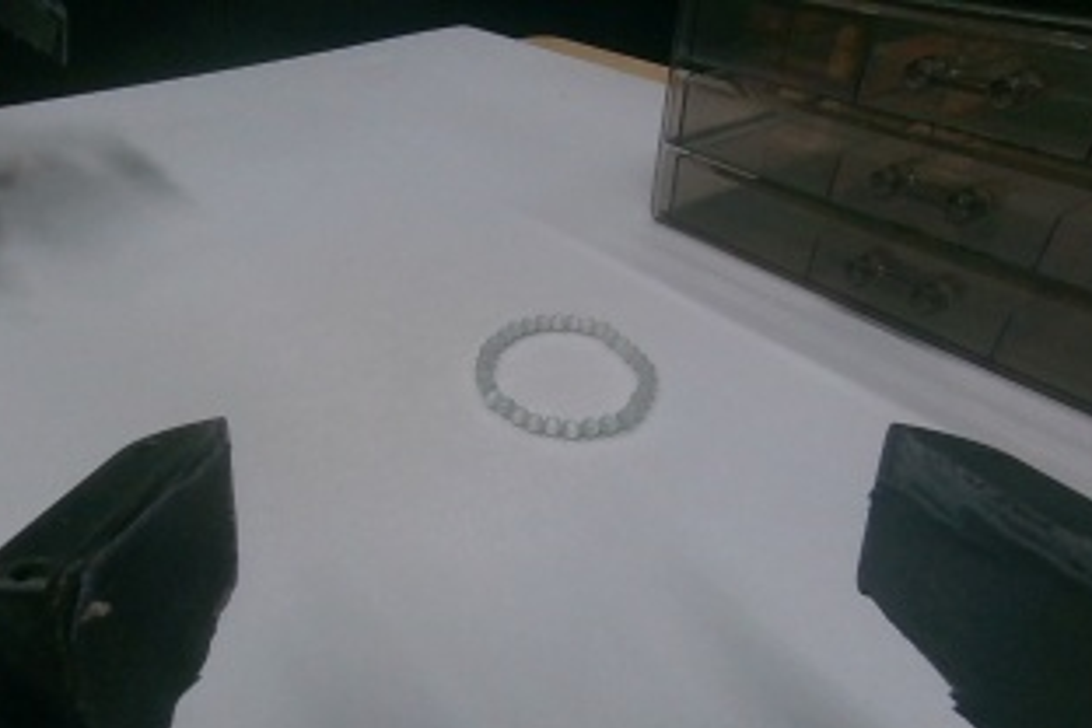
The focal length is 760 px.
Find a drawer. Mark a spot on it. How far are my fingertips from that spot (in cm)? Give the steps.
Where the fingertips would meet: at (531, 463), depth ≈ 11.2 cm
Drawer: at (950, 302), depth ≈ 25.5 cm
Ahead = object depth - fingertip depth = 25.5 - 11.2 = 14.3 cm
Right of the fingertips ≈ 15.3 cm
Down from the fingertips ≈ -4.6 cm
Straight-line distance = √(ahead² + right² + down²) = √(14.3² + 15.3² + (-4.6)²) = 21.4 cm
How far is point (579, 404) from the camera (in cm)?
24.8
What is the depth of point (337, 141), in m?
0.449
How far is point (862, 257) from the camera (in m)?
0.275
